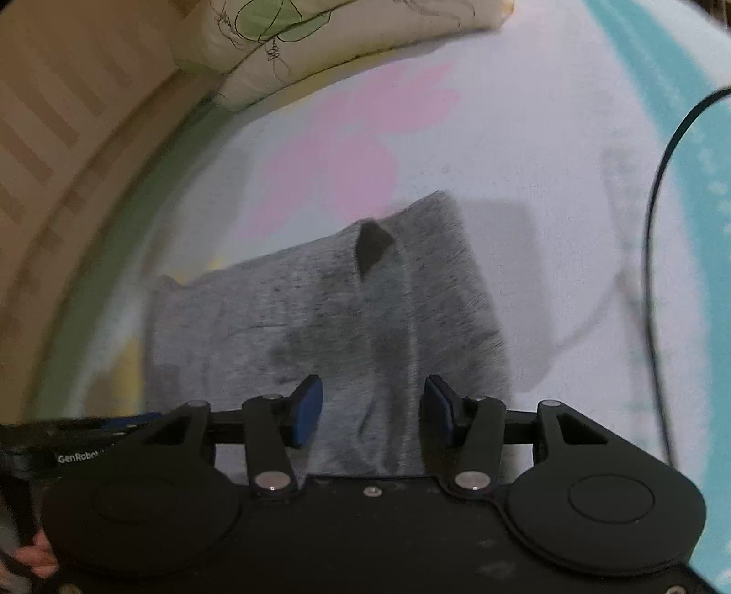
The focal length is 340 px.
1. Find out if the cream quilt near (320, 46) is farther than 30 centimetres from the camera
yes
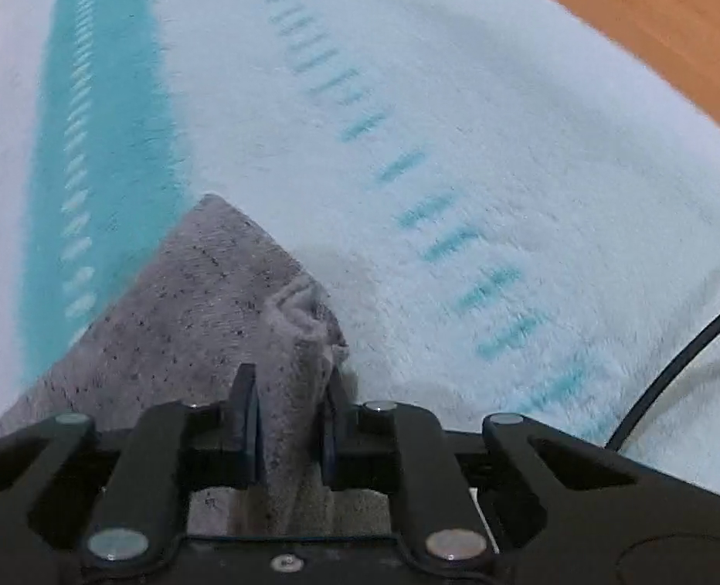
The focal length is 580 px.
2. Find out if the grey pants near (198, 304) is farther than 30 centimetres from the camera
no
